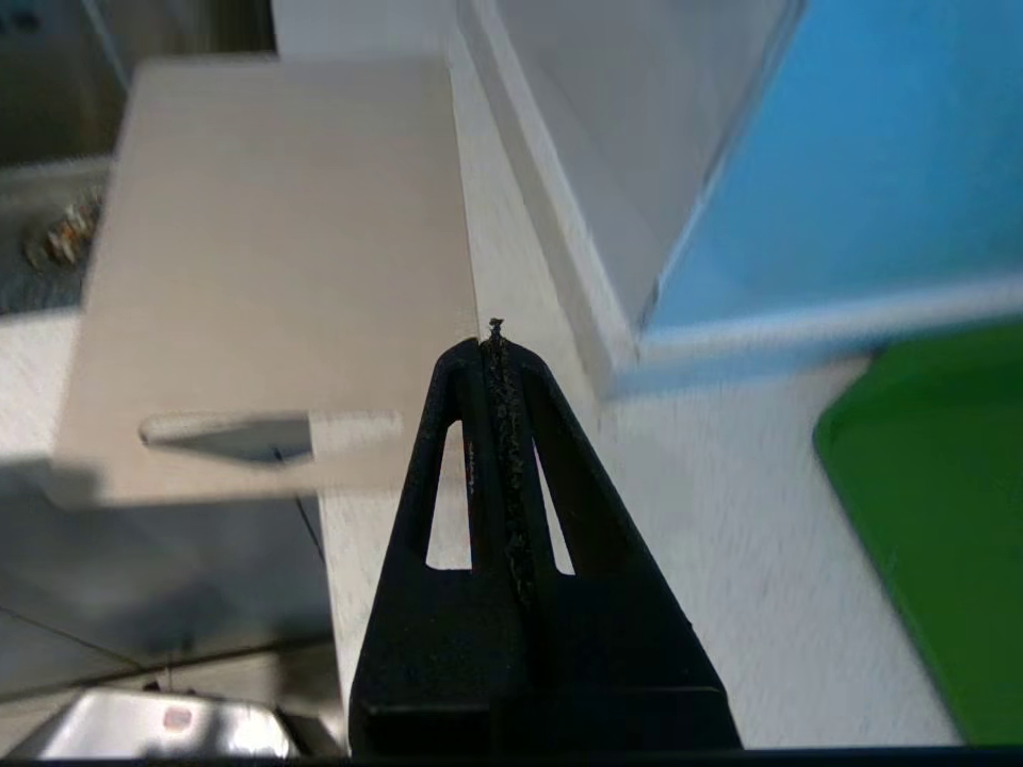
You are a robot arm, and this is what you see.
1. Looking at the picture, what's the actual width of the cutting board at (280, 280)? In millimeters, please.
Approximately 257 millimeters.
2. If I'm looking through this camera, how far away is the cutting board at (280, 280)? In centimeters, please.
Approximately 45.8 centimeters.
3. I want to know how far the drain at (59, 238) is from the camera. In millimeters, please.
Approximately 732 millimeters.
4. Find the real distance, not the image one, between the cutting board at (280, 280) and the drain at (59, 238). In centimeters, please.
Approximately 41.5 centimeters.
